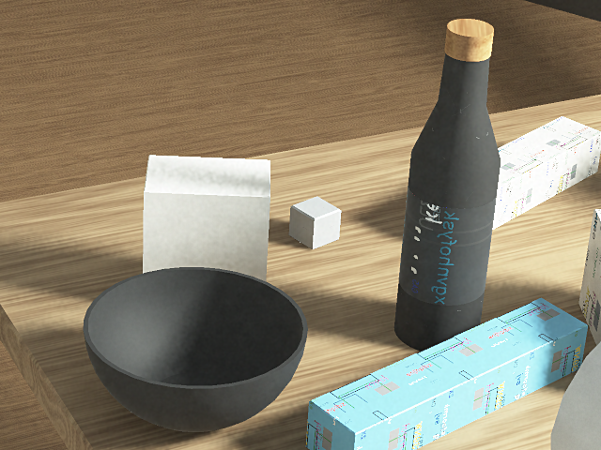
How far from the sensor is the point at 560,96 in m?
3.69

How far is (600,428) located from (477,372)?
0.23 m

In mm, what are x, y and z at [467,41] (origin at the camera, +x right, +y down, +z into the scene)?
(105, -116, 1068)

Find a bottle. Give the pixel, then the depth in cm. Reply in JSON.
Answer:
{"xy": [450, 199], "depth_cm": 110.6}

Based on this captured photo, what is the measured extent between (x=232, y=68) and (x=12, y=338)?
2.58m

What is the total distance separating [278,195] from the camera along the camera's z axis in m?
1.35

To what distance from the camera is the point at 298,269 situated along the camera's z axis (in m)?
1.25

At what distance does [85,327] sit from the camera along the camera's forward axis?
1061 mm

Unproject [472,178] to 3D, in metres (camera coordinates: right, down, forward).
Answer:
(0.112, -0.030, 1.100)

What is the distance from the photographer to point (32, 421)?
2.55 metres

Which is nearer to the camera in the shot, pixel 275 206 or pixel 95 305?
pixel 95 305

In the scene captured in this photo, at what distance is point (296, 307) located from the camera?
1.09 metres

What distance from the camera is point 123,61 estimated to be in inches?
146.46

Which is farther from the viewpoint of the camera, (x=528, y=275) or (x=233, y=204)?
(x=528, y=275)

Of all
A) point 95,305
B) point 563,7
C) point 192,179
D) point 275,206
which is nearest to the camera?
point 95,305

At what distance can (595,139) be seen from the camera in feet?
4.58

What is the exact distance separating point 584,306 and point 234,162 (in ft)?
0.90

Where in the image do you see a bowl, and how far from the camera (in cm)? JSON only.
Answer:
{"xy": [194, 345], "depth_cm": 113.5}

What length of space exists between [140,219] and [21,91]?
231.3 centimetres
